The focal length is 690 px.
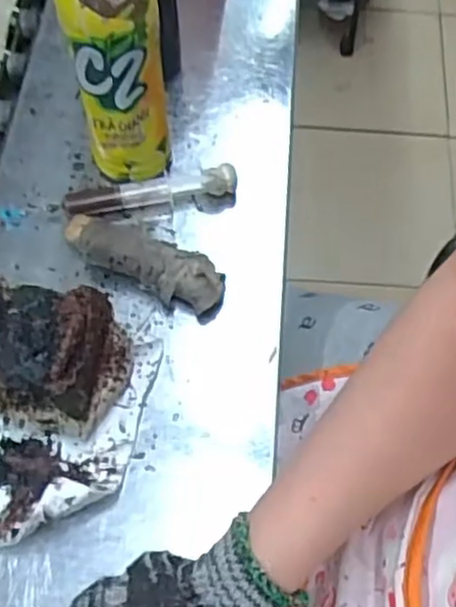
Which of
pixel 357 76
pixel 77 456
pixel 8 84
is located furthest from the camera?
pixel 357 76

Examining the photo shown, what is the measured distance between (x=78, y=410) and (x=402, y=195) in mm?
1191

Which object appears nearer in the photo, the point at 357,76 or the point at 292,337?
the point at 292,337

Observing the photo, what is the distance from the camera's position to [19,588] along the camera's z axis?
0.41m

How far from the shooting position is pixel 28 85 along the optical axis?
0.60 m

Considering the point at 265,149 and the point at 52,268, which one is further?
the point at 265,149

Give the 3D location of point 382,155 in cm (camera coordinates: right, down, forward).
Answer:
(33.3, -31.3, 149.2)

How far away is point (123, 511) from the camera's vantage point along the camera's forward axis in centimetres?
43.5

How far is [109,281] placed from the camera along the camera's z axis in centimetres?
51.1

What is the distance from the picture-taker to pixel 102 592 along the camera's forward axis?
1.152ft

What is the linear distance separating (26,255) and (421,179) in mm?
1133

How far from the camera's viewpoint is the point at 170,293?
494mm

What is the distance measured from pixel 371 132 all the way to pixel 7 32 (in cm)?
98.2

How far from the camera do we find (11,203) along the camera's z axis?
545 mm

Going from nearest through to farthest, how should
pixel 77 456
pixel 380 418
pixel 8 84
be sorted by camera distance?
1. pixel 380 418
2. pixel 77 456
3. pixel 8 84

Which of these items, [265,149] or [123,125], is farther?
[265,149]

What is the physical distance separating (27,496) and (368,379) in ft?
0.76

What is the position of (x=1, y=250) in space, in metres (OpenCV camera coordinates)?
(-0.166, -0.038, 0.523)

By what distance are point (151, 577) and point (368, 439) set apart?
0.14 m

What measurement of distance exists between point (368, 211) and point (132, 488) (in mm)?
1133

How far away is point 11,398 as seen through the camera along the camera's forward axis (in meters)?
0.41

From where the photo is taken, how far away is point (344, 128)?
1.50 meters

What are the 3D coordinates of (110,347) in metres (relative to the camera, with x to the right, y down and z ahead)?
(-0.076, 0.029, 0.455)
